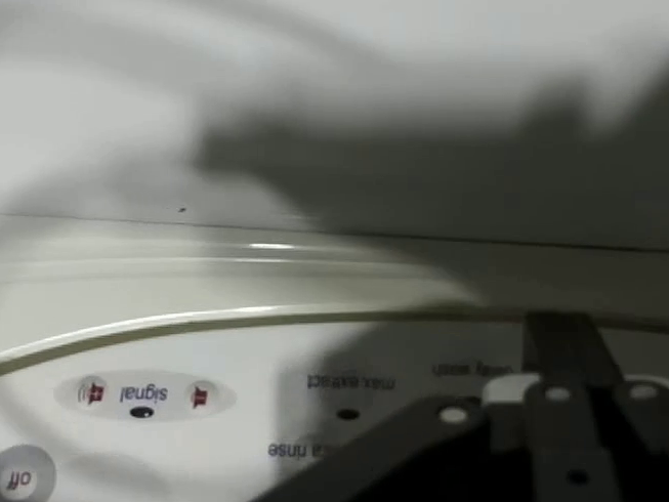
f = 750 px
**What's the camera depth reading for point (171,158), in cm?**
About 22.9 cm

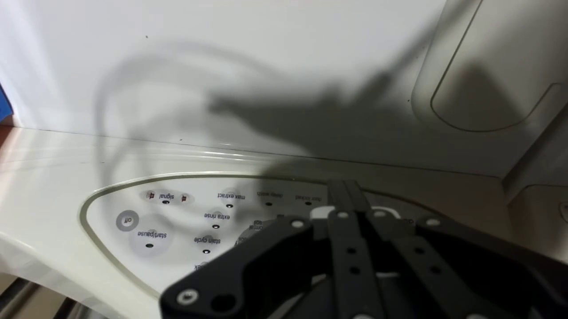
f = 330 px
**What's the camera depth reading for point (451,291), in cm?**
About 7.8 cm

